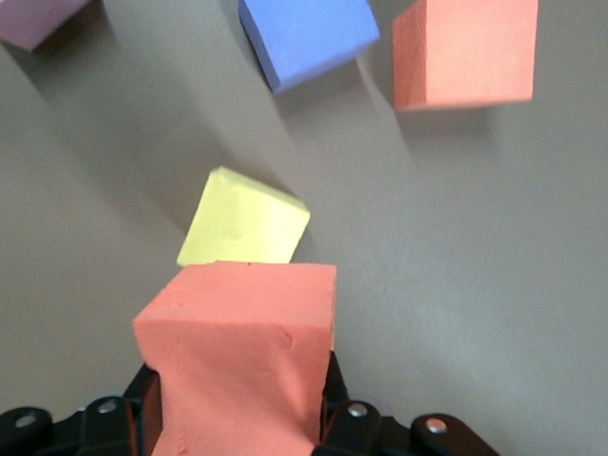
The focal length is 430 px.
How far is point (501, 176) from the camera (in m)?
0.31
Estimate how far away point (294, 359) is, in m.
0.12
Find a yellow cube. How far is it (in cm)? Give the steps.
Position in the image: (246, 220)
Opposite edges: (194, 213), (293, 251)
Span in pixels = √((293 − 194)² + (251 − 213)²) = 106 px
Physical span ≈ 6.3 cm
Depth = focal length × physical span ÷ span in pixels = 430 × 6.3 ÷ 106 = 25.6 cm
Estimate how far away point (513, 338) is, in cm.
33.5
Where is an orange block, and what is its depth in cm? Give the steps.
Position in the image: (465, 42)
Opposite edges: (394, 51), (535, 44)
Span in pixels = √((535 − 394)² + (51 − 44)²) = 141 px
Physical span ≈ 8.1 cm
Depth = focal length × physical span ÷ span in pixels = 430 × 8.1 ÷ 141 = 24.7 cm
